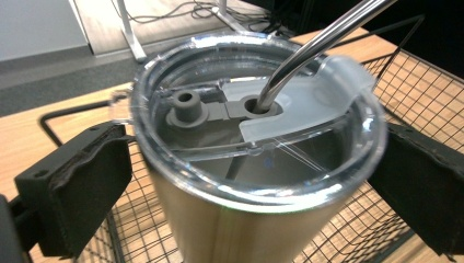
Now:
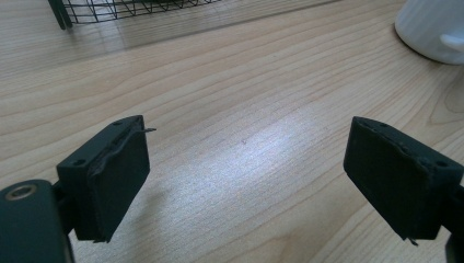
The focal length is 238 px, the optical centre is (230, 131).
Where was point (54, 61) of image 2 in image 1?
out of view
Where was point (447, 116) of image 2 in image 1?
out of view
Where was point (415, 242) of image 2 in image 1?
out of view
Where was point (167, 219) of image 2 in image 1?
out of view
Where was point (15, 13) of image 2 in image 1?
out of view
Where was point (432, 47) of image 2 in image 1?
out of view
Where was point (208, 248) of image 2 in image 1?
out of view
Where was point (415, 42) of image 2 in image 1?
out of view
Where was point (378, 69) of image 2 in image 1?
out of view
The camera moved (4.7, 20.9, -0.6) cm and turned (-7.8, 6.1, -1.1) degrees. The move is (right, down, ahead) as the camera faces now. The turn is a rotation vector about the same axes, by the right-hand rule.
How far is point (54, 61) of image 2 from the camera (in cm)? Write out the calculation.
Same point in image 1: out of view, so can't triangulate
Estimated depth ≈ 15.1 cm
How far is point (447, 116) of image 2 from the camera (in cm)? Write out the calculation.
Same point in image 1: out of view, so can't triangulate
Estimated depth ≈ 17.7 cm
